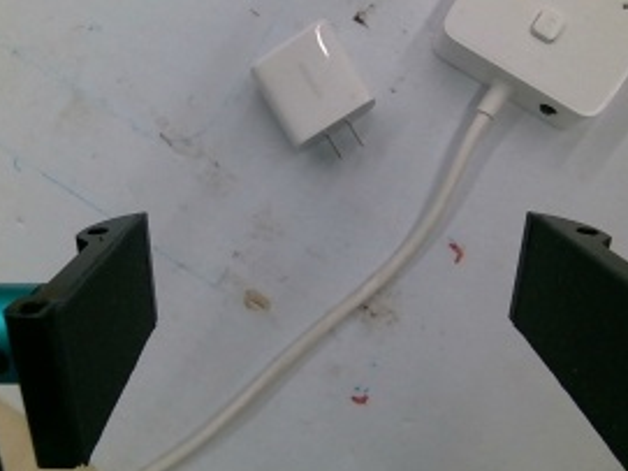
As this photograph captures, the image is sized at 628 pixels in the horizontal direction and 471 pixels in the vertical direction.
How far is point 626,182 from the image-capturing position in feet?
0.875

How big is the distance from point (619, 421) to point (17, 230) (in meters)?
0.313

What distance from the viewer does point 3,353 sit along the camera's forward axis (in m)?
0.074

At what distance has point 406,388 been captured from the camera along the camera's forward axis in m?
0.280

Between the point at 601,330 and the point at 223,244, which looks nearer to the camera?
the point at 601,330

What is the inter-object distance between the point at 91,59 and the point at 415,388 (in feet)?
0.865

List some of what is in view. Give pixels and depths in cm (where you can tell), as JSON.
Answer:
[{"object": "charger", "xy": [314, 100], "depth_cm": 25.0}, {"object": "cord", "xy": [402, 263]}]

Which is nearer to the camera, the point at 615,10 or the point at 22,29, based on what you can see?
the point at 615,10

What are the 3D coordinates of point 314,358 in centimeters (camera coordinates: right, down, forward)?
(0.0, 6.9, 28.3)

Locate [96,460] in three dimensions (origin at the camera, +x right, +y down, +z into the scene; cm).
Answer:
(-13.2, 13.7, 29.7)

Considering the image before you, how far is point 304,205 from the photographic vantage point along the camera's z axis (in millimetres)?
280

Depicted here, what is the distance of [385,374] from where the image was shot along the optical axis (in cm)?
28.0

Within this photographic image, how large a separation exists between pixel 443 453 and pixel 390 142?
0.173m

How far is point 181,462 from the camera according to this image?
291mm

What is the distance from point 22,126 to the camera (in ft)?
0.956

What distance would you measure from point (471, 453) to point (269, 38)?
254 millimetres

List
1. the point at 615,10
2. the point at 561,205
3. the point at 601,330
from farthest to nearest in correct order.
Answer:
the point at 561,205, the point at 615,10, the point at 601,330

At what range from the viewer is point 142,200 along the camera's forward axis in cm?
28.8
